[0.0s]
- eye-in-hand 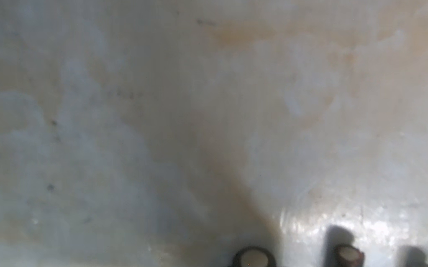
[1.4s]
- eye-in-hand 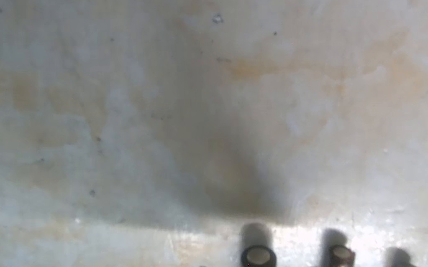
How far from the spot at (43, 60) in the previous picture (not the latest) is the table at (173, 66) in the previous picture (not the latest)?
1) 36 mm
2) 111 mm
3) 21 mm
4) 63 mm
1) 36 mm
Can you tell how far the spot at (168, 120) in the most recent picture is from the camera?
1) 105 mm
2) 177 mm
1) 105 mm
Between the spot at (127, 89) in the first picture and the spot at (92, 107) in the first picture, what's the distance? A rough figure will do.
12 mm.
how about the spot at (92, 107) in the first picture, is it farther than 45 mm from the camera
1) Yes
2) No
1) Yes
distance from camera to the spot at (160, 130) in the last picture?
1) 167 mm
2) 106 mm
2) 106 mm
